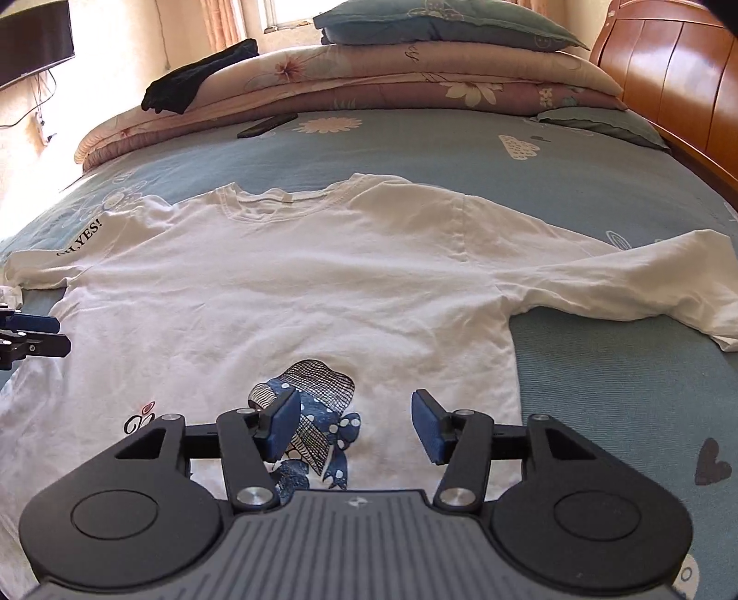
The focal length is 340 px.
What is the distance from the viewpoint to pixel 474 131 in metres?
0.564

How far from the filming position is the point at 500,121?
63.8cm

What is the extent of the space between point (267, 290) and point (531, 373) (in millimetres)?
206

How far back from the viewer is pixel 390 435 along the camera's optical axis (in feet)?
0.570

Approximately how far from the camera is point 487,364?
193 millimetres

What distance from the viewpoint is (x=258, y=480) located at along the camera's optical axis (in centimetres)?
6.2

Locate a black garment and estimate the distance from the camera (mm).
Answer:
[194,83], 755 mm

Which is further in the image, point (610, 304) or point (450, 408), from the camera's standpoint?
point (610, 304)

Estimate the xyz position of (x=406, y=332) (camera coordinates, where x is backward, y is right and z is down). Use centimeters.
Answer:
(-22.1, 3.1, 1.0)

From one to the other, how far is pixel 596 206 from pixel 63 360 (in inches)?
24.06

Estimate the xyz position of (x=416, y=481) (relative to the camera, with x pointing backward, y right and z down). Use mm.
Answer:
(-155, 29, 81)

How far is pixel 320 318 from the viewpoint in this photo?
0.242 m

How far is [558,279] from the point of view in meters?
0.215

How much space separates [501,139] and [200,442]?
0.629m

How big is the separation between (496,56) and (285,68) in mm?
552

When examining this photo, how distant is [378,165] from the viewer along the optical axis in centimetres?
44.7

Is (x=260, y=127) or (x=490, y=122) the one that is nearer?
(x=490, y=122)

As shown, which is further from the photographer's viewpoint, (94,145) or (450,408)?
(94,145)
